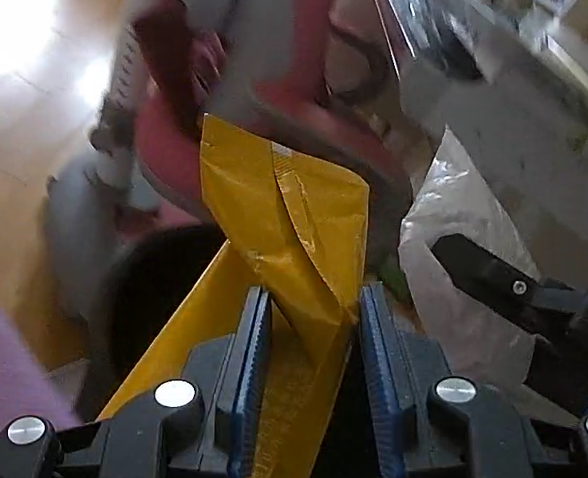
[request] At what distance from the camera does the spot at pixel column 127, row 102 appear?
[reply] 71.4 centimetres
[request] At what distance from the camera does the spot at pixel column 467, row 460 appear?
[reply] 6.6 centimetres
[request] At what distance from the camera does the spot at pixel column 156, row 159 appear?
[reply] 61.2 centimetres
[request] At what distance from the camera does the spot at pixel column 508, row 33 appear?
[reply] 28.4 centimetres
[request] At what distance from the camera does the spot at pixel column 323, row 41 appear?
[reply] 47.9 centimetres
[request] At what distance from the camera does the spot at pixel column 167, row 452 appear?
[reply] 7.2 centimetres
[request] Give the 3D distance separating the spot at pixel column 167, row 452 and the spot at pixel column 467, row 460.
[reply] 4.6 centimetres
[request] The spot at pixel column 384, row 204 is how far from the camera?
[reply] 52.5 centimetres
